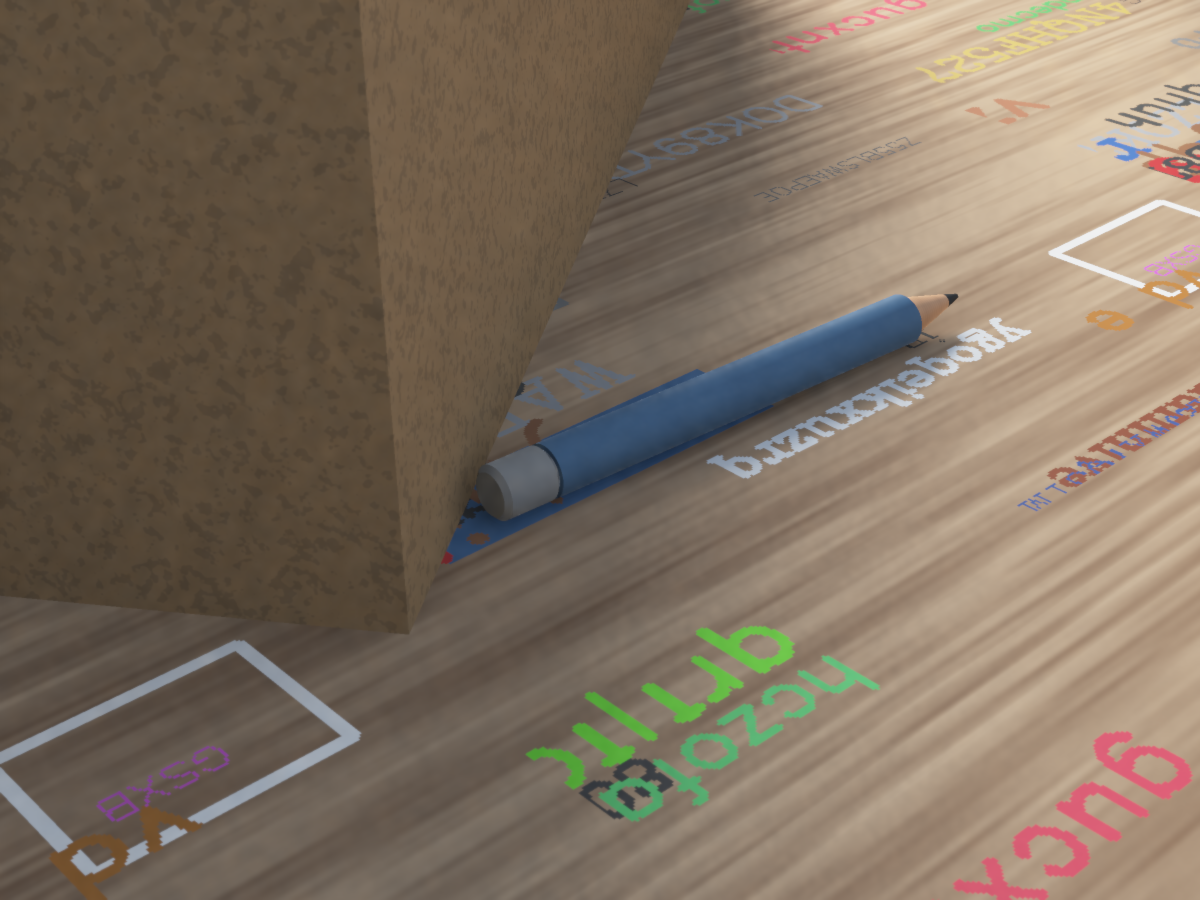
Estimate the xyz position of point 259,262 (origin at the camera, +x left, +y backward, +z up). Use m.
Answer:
(0.047, -0.255, 0.026)

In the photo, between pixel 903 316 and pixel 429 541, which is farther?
pixel 903 316

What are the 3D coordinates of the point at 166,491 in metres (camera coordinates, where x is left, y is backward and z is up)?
(0.065, -0.277, -0.006)

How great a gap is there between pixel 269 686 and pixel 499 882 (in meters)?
0.054

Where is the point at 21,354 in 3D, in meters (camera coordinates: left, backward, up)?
(0.084, -0.269, 0.014)

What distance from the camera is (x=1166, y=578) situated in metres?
0.293

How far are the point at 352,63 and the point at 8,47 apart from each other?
0.047 m

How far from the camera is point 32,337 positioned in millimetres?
268

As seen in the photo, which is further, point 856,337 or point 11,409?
point 856,337

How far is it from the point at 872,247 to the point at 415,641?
0.167 m

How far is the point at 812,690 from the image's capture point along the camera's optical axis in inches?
10.63

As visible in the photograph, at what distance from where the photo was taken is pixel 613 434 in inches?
12.48

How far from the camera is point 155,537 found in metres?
0.282

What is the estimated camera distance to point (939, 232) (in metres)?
0.410

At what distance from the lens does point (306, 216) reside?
25.0 cm

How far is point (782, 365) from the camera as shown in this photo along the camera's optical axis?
1.111 feet

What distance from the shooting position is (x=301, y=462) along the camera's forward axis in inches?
10.65

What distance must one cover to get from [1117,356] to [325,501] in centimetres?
16.6

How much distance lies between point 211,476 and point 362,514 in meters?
0.023

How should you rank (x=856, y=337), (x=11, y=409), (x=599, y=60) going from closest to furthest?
(x=11, y=409) < (x=856, y=337) < (x=599, y=60)

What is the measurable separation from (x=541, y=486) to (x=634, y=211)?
131mm

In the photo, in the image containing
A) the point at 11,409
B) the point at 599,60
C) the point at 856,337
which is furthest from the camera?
the point at 599,60

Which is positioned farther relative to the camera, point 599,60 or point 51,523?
point 599,60
